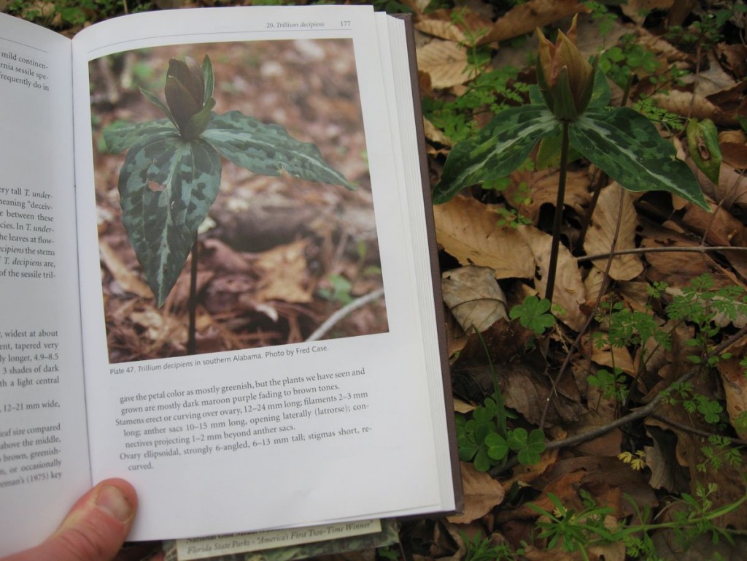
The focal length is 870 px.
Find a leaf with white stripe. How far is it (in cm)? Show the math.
Position in the image: (633, 153)
Edges: (575, 120), (708, 207)
Size in pixels = sqrt((708 - 575)^2 + (207 - 120)^2) = 159 px
Physical size ≈ 7.3 cm
Depth = focal length * physical size / size in pixels = 870 * 7.3 / 159 = 39.9 cm
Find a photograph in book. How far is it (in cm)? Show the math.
Position in the image: (232, 198)
Edges: (221, 43), (244, 348)
Size in pixels = sqrt((244 - 221)^2 + (348 - 43)^2) = 306 px
Physical size ≈ 14.5 cm
Depth = focal length * physical size / size in pixels = 870 * 14.5 / 306 = 41.2 cm
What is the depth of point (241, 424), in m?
0.391
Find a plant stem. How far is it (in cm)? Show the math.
Position in the image: (558, 215)
Edges: (549, 300), (567, 122)
Size in pixels = sqrt((567 - 549)^2 + (300 - 122)^2) = 179 px
Physical size ≈ 9.0 cm
Depth = focal length * physical size / size in pixels = 870 * 9.0 / 179 = 43.7 cm
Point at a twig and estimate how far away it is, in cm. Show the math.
Position in the image: (591, 315)
Edges: (541, 428), (624, 192)
Size in pixels = sqrt((624 - 541)^2 + (428 - 192)^2) = 250 px
Physical size ≈ 13.1 cm
Depth = focal length * physical size / size in pixels = 870 * 13.1 / 250 = 45.6 cm
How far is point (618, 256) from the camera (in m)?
0.496
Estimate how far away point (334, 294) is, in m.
0.408
